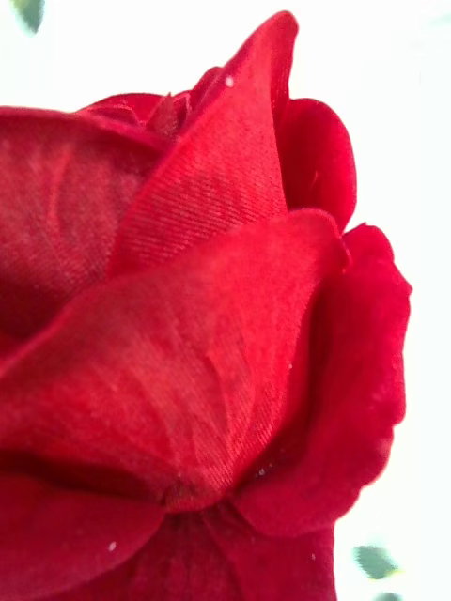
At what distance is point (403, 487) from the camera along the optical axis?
0.228 metres

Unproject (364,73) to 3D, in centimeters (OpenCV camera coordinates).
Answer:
(6.8, -10.8, 17.3)

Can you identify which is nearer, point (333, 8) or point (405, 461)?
point (333, 8)

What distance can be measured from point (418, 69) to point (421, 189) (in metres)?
0.055

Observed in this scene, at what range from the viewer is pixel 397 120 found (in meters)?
0.178

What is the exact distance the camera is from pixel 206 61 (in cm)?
17.5

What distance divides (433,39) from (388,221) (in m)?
0.084

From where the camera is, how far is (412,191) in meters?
0.185

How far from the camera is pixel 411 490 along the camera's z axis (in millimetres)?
228

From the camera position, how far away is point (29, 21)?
6.67 inches

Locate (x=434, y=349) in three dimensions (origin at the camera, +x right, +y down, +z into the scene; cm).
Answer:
(11.9, 2.7, 20.4)

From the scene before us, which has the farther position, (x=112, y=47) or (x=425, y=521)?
(x=425, y=521)

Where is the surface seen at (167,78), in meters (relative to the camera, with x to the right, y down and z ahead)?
(-0.026, -0.108, 0.177)

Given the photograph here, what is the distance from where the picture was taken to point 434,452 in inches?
8.62

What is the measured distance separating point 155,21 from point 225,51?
3.5 centimetres

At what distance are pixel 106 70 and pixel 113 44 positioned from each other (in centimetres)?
1.2

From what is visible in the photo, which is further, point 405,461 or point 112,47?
point 405,461

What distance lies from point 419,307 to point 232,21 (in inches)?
6.76

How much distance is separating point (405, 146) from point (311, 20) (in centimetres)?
7.3

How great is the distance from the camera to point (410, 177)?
18.4 centimetres

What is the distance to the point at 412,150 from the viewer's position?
0.181 meters
